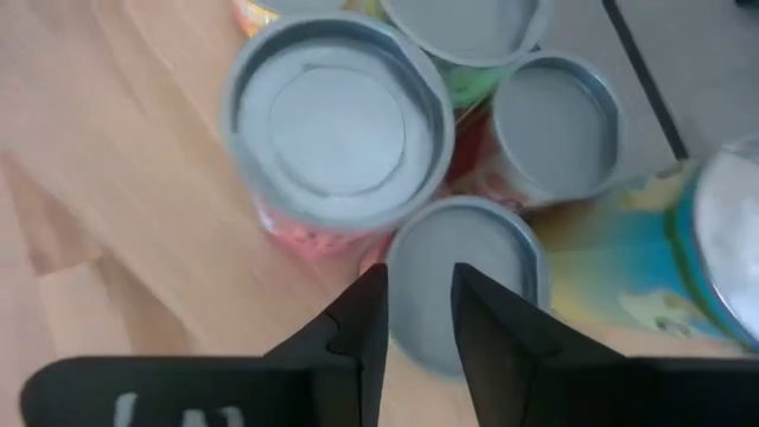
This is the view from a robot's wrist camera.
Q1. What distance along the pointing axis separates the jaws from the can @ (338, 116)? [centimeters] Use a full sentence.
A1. In the gripper's forward direction, the gap from the tips to the can @ (338, 116) measures 2.2 cm.

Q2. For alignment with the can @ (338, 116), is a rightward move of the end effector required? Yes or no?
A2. No

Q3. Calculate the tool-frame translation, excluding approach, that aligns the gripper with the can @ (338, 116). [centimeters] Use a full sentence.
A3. Aligning the claw with the can @ (338, 116) in the gripper's own frame takes 2.4 cm left and 4.3 cm up.

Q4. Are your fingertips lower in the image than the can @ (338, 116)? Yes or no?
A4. Yes.

